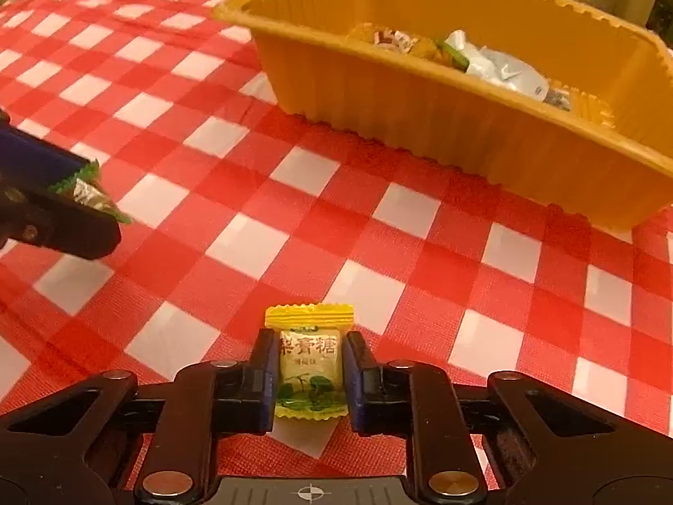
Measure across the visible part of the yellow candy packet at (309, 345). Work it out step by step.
Actual size ~ 3.5 cm
Edge pixels: (309, 305), (309, 419)
Size in pixels = 419 - 305 = 114 px
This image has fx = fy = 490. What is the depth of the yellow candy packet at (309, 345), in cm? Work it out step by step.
Depth = focal length * actual size / size in pixels = 490 * 3.5 / 114 = 15.0 cm
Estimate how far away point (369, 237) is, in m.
0.219
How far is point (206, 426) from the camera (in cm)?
7.1
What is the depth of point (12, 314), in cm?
17.6
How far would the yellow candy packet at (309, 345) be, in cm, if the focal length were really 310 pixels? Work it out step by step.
Depth = focal length * actual size / size in pixels = 310 * 3.5 / 114 = 9.5 cm
